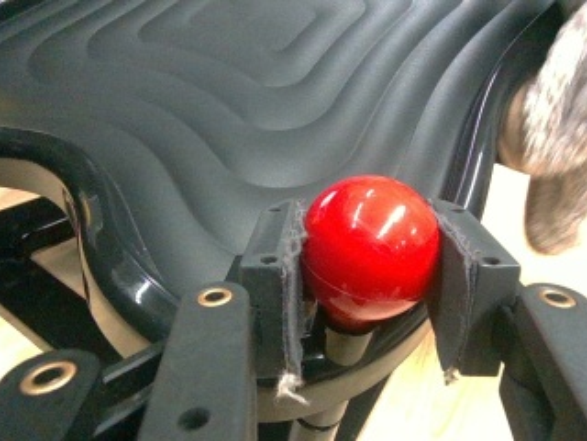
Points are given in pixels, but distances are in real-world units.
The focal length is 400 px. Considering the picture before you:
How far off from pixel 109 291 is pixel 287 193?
88 mm

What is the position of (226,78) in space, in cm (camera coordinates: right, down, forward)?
(-3.6, -7.7, 21.7)

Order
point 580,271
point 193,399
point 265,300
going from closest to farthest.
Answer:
point 193,399, point 265,300, point 580,271

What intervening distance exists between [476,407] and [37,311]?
9.60 inches

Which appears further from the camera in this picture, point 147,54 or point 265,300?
point 147,54

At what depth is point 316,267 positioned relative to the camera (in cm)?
8.7

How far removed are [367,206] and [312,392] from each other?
47 mm

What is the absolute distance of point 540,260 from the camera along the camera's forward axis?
342 millimetres

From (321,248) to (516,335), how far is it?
41 millimetres

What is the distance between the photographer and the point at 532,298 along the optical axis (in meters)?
0.067

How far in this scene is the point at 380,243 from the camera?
8.1 cm

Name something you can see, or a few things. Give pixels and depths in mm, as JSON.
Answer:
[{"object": "red ball", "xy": [371, 250], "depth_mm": 81}]

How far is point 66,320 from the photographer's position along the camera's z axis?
221 mm

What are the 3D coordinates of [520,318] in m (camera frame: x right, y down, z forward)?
(0.040, 0.017, 0.066)

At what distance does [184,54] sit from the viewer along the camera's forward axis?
23.1cm

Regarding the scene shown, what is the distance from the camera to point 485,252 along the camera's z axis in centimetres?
7.5

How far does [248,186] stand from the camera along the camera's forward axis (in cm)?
17.4

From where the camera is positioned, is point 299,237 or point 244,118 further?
point 244,118
